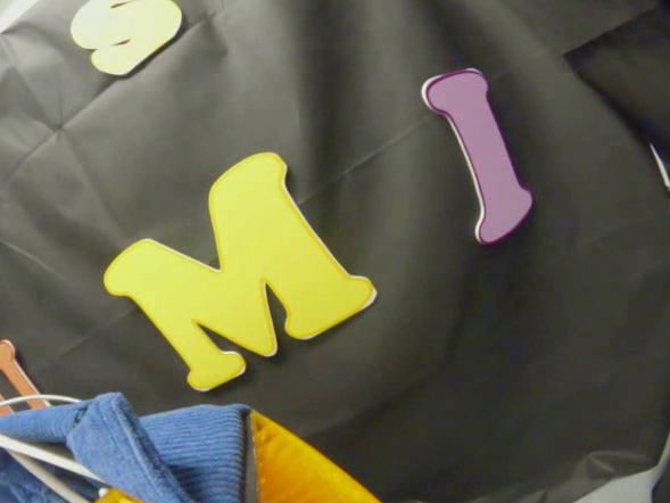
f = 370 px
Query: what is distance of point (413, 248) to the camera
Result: It's roughly 50.9 cm from the lens.
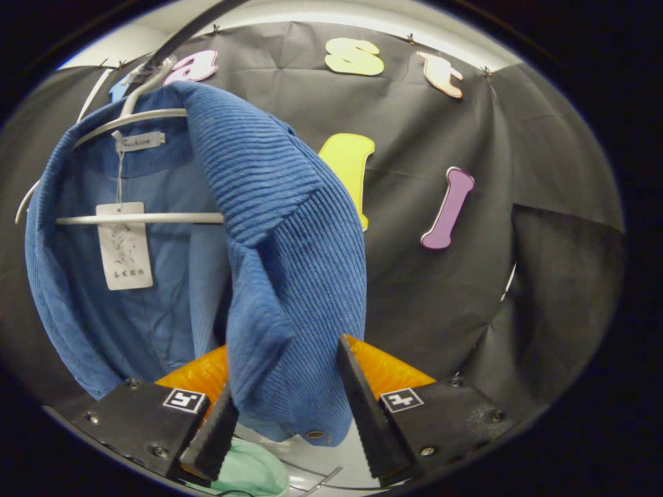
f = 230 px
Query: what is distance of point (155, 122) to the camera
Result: It's roughly 9.8 cm from the lens.
